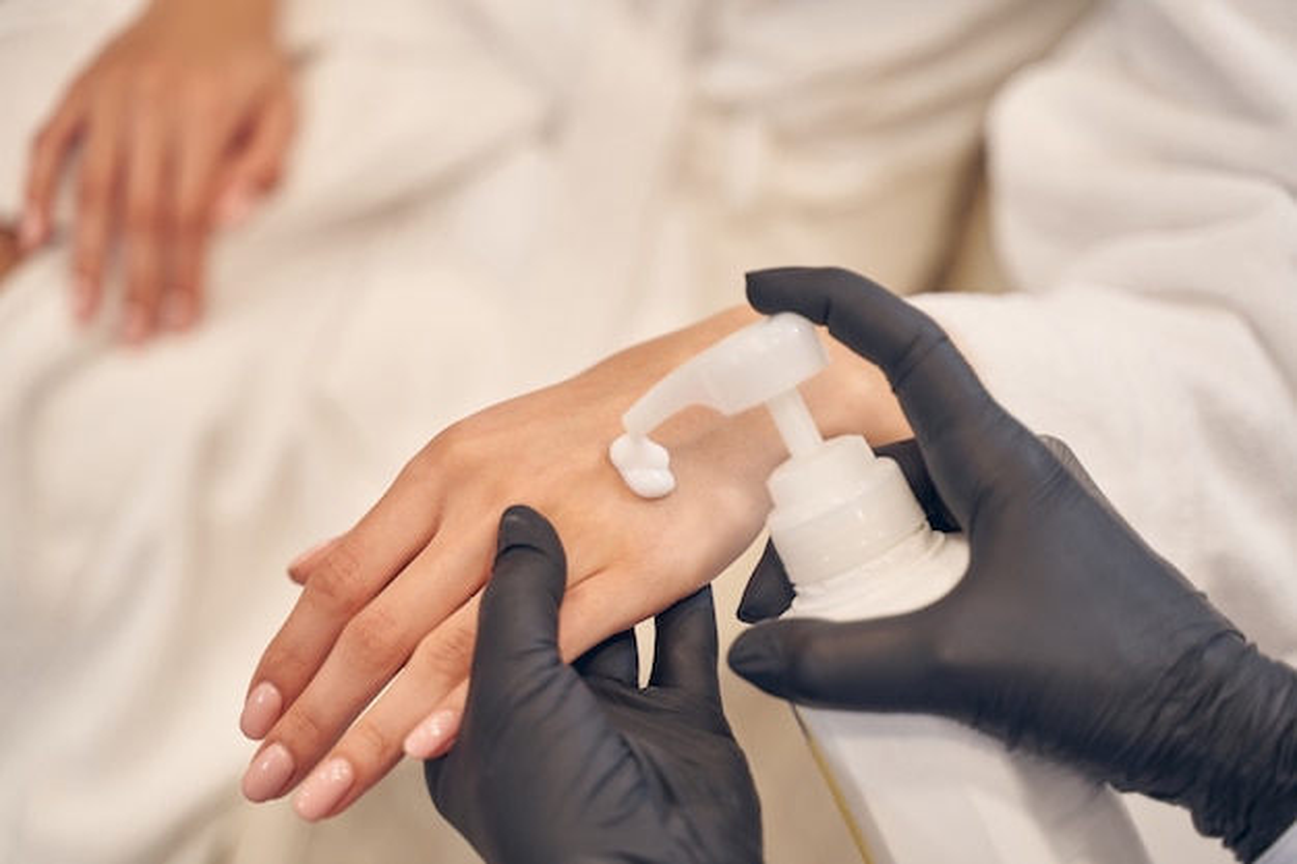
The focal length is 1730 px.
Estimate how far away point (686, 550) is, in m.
0.476
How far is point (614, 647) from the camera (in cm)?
46.2
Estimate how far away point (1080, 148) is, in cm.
59.4
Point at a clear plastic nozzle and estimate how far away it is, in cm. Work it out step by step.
Position in the image: (728, 392)
Edges: (612, 461), (821, 344)
Apparent span = sqrt((821 - 612)^2 + (461 - 344)^2) = 240 px
True span ≈ 5.6 cm
Depth = focal length * true span / apparent span = 1730 * 5.6 / 240 = 40.4 cm
